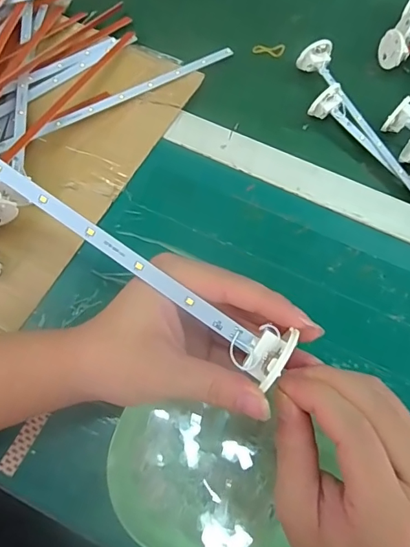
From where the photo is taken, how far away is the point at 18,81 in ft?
1.35

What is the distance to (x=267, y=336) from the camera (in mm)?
237

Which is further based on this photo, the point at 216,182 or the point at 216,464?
the point at 216,182

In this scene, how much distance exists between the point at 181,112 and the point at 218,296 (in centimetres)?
25.7

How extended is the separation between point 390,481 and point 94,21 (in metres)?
0.47

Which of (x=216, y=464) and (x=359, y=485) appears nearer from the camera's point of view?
(x=359, y=485)

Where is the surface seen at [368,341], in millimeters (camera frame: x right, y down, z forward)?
(127, 51, 373)

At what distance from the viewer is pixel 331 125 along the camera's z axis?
0.45 m

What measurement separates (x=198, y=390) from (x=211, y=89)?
33.5 centimetres

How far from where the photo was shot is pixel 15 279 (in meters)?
0.36

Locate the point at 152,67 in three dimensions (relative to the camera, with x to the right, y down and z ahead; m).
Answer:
(-0.055, -0.215, 0.457)

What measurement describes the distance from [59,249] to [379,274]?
266 millimetres

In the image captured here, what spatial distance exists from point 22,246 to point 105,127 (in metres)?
0.14

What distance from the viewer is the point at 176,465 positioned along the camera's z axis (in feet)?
1.06

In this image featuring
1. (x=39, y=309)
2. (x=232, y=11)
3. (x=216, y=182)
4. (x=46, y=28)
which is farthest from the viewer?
(x=232, y=11)

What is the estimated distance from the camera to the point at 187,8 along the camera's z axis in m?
0.51

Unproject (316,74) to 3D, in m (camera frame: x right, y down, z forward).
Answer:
(0.118, -0.212, 0.474)

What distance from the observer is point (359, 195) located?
0.42 metres

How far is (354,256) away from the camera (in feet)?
1.29

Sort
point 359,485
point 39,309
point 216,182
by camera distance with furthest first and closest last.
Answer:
point 216,182 → point 39,309 → point 359,485

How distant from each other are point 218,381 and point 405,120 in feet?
1.12

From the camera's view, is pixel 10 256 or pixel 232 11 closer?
pixel 10 256

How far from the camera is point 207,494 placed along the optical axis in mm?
324
